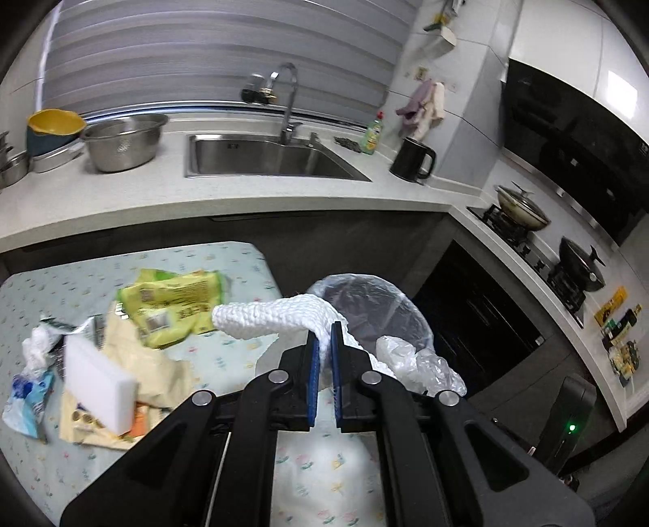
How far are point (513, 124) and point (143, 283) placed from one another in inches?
62.53

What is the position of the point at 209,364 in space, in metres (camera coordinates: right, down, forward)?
(-0.152, 0.132, 0.283)

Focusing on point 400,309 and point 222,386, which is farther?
point 400,309

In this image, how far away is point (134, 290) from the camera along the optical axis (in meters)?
0.241

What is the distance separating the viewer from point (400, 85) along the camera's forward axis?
3.292 ft

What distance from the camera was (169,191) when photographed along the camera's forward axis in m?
0.438

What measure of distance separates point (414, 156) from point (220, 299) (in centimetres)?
89.5

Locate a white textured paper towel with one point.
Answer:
(271, 318)

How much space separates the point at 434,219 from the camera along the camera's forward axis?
96.1 cm

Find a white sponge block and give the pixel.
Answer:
(99, 383)

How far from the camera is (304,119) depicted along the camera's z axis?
101.7 centimetres

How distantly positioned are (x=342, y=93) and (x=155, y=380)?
127.0 centimetres

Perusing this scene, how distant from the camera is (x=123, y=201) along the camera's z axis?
1.219 feet

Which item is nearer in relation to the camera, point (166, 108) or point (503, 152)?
point (166, 108)

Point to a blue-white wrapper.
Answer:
[26, 399]

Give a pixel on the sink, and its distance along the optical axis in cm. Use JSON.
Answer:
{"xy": [267, 156], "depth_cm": 92.6}

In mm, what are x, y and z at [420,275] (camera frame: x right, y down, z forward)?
(455, 56, 1138)

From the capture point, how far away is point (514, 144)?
98.0 cm

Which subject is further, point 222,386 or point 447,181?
point 447,181

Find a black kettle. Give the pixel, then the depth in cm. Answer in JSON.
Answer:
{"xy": [412, 158], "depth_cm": 89.6}

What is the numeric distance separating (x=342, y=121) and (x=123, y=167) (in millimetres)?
1024

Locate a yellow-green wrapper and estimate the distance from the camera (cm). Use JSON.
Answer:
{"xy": [175, 300], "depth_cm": 28.2}

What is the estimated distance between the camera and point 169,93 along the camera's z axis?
64.8 cm
